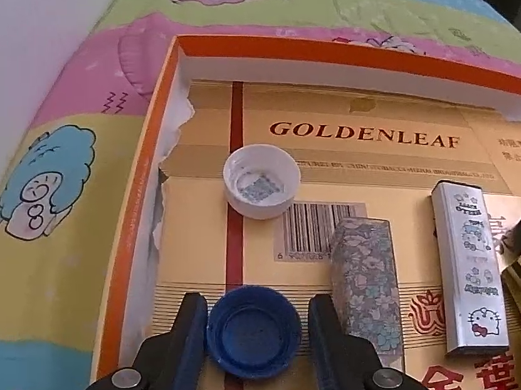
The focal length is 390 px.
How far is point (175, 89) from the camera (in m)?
0.20
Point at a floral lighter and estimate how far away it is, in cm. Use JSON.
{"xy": [364, 280], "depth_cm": 12.3}
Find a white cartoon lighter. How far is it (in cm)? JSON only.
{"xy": [469, 266], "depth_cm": 13.8}
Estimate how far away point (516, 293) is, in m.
0.14
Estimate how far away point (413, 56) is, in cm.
21.3
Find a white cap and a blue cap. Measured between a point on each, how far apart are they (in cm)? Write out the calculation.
White cap: at (261, 181), depth: about 15.6 cm
Blue cap: at (254, 332), depth: about 12.0 cm
Gap across the image: about 5.1 cm
Depth gap = 15.6 - 12.0 = 3.6 cm
Total distance = sqrt(gap across the image^2 + depth gap^2) = sqrt(5.1^2 + 3.6^2) = 6.2 cm
